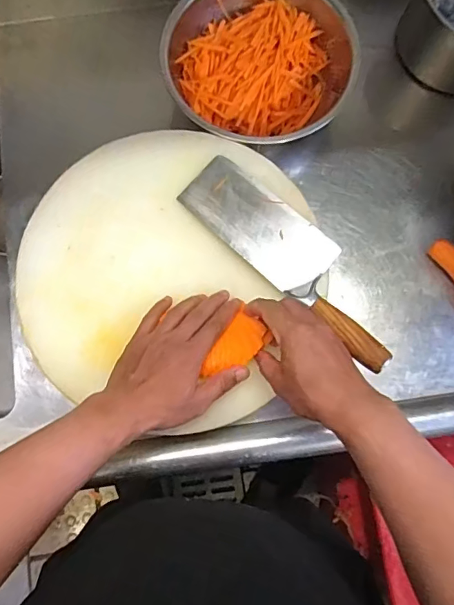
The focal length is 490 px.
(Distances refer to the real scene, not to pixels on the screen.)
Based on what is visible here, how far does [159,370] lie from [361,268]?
0.318m

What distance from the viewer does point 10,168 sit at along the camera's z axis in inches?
27.12

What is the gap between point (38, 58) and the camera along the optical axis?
68.4cm

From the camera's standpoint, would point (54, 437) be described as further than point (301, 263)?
No

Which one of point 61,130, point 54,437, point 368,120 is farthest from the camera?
point 368,120

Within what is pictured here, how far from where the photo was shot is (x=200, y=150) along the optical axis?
0.601 m

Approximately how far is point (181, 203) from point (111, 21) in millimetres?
336

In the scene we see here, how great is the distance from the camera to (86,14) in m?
0.687

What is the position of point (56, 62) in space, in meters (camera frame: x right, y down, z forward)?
(-0.249, -0.349, 0.694)

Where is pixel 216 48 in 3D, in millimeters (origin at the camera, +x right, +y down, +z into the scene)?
(-13, -335, 636)

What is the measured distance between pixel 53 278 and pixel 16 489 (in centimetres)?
25.1

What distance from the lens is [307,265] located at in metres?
0.560

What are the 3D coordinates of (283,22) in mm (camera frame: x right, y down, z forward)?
(76, -377, 650)

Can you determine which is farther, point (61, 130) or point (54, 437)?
point (61, 130)

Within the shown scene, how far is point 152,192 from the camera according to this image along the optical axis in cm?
58.6

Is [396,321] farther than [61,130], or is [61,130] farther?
[61,130]

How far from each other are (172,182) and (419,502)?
1.377 feet

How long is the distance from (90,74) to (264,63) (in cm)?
26.8

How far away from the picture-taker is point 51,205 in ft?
1.882

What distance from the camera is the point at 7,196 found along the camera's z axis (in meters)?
0.692

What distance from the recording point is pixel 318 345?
462mm

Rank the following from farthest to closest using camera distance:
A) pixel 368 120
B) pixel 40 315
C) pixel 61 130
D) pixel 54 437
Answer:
pixel 368 120 > pixel 61 130 > pixel 40 315 > pixel 54 437

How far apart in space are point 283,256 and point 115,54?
1.397ft
